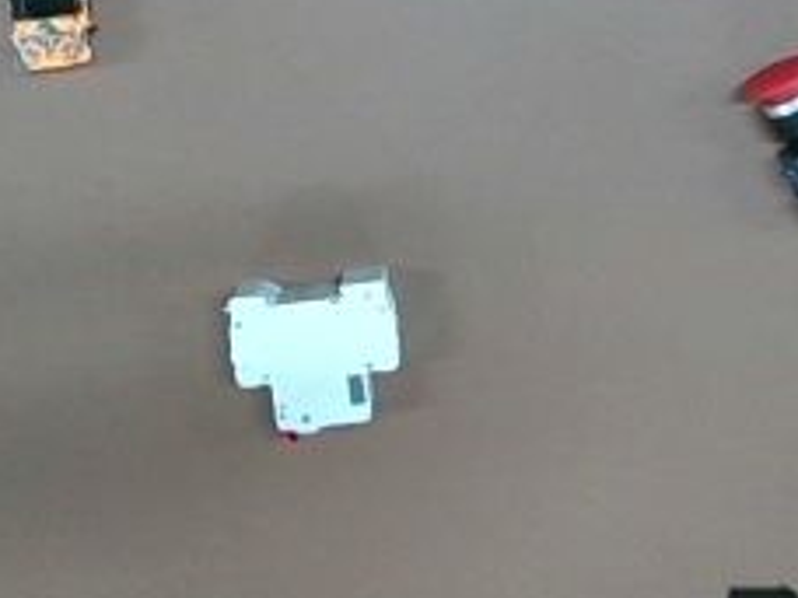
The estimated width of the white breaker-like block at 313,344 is 3.0 in.
